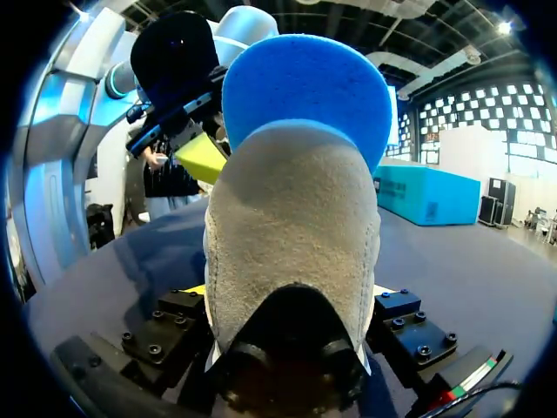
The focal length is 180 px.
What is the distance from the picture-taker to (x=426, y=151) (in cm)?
452.2

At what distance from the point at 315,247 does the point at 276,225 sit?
0.015 meters

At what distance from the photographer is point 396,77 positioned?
11.778 feet

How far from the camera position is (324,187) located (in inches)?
2.58

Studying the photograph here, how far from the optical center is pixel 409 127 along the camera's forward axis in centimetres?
477.3

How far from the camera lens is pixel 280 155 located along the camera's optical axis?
69mm

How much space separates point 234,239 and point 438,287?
0.215 metres

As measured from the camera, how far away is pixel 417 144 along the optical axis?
15.518 ft

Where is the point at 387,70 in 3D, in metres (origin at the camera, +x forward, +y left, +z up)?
(3.380, -2.710, 4.023)

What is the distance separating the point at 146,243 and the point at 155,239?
0.020 m

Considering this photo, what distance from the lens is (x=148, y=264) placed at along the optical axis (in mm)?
177

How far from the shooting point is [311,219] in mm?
63

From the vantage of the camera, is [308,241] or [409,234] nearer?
[308,241]

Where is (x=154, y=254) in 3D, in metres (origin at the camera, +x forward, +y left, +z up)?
(0.202, 0.192, -0.057)

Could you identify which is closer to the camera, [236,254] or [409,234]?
[236,254]

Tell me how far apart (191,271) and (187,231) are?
5.84 inches

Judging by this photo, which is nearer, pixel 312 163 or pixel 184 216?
pixel 312 163
